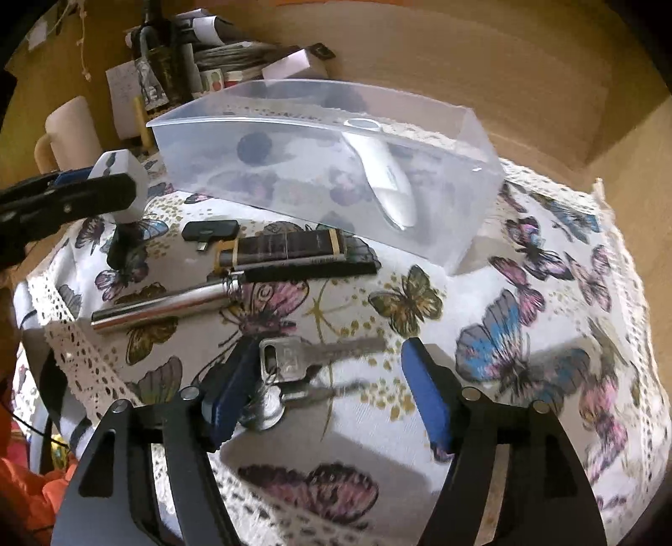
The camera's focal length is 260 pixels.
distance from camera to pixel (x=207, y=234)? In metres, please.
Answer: The distance from the camera to pixel (x=207, y=234) is 0.163m.
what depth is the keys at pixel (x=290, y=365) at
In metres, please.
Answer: Seen from the camera, the keys at pixel (x=290, y=365) lies at a depth of 0.107m.
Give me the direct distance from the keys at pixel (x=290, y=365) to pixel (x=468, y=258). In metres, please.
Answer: As the crow flies, the keys at pixel (x=290, y=365) to pixel (x=468, y=258) is 0.135m.
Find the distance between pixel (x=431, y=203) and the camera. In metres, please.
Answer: The camera is separated from pixel (x=431, y=203) by 0.126m.
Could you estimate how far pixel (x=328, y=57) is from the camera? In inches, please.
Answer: The estimated depth of pixel (x=328, y=57) from the camera is 11.3in.
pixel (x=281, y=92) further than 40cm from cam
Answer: Nope.
